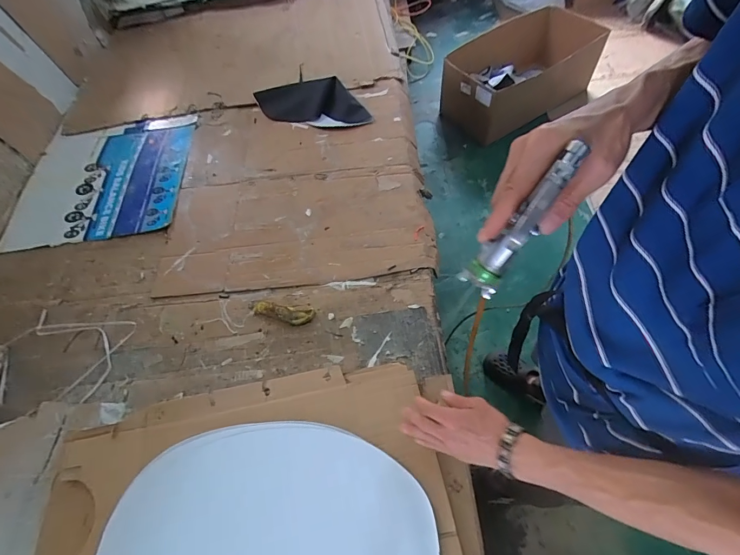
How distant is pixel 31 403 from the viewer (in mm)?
715

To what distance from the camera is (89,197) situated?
1.060m

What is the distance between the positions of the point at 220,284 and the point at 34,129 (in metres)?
0.949

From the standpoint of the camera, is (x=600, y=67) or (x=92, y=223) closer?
(x=92, y=223)

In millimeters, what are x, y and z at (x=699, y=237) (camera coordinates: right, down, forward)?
(266, -33, 290)

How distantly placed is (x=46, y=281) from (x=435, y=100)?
2.205 m

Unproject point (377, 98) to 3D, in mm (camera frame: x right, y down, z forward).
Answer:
(26, -585, 1172)

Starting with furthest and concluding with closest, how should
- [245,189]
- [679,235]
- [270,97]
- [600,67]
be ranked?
[600,67] > [270,97] > [245,189] > [679,235]

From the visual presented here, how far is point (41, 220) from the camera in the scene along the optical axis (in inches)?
41.26

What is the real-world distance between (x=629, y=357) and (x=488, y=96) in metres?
1.758

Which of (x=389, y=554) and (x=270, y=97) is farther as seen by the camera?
(x=270, y=97)

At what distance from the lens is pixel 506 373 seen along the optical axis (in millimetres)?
1311

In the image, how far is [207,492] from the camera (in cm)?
55.0

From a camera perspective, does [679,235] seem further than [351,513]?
No

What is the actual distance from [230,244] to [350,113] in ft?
1.831

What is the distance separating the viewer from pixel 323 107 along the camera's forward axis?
1.135 metres

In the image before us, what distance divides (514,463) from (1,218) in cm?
142.9

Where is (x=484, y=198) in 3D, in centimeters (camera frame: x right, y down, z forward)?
(58.4, -40.2, 183.4)

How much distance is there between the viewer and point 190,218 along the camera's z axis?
95.8cm

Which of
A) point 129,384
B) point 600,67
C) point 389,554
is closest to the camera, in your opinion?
point 389,554

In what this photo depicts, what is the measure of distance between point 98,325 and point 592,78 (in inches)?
105.06

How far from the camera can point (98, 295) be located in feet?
2.904

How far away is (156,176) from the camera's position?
1077 millimetres
